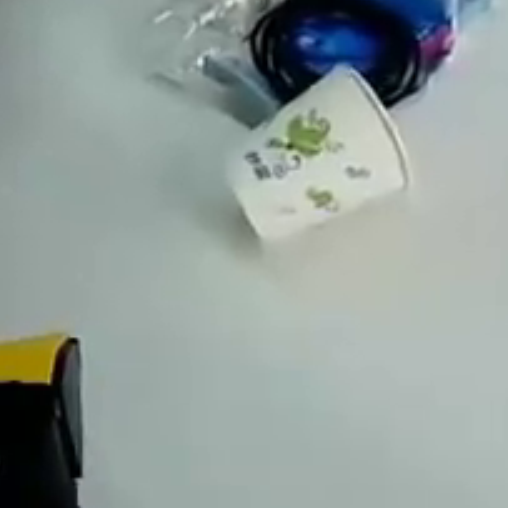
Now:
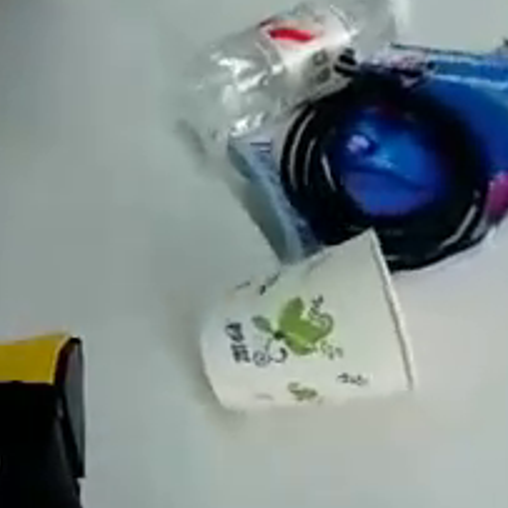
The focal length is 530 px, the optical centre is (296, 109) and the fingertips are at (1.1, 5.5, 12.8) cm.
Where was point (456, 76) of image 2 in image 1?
out of view
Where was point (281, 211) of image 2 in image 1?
[264, 95]
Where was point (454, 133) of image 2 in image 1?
[381, 19]
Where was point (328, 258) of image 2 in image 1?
[312, 89]
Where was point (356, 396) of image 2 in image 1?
[362, 198]
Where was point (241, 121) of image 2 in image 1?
[206, 49]
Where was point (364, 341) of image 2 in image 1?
[358, 136]
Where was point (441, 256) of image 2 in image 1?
[396, 102]
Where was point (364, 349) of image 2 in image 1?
[360, 143]
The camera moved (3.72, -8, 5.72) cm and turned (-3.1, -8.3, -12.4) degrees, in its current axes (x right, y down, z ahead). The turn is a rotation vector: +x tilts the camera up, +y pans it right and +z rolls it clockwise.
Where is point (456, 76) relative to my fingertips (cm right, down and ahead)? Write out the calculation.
Same point in image 1: out of view, so can't triangulate
Depth ≈ 30.5 cm
Right of the camera ≈ 9.5 cm
Down from the camera ≈ -2.0 cm
From the fingertips = (right, down, depth) - fingertips = (9.5, -2.0, 30.5) - (1.1, 5.5, 12.8) = (8.4, -7.5, 17.7) cm
If I closed now, would that point be between the fingertips? no
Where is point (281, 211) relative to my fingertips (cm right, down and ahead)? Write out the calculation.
Same point in image 1: (264, 95)
Lens distortion: small
Without the rotation = (264, 95) rotated by (3.1, 8.3, 12.4) degrees = (347, 68)
Shift in y = 68 - 211 = -143 px
Pixels from centre = 68 - 109 = -41 px
Depth = (focal length * move down - pixels from centre * move ahead) / shift = (530 * (-8) - (-41) * 5.72) / (-143) = (-4240 - (-234.52)) / (-143) = -4005.48 / (-143) = 28.0 cm
Right of the camera = (x - centre x) * depth / focal length = (281 - 296) * 28.0 / 530 = -0.8 cm
Down from the camera = (y - centre y) * depth / focal length = (211 - 109) * 28.0 / 530 = 5.4 cm
From the fingertips = (right, down, depth) - fingertips = (-0.8, 5.4, 28.0) - (1.1, 5.5, 12.8) = (-1.9, -0.1, 15.2) cm
If I closed now, would that point be between the fingertips? no
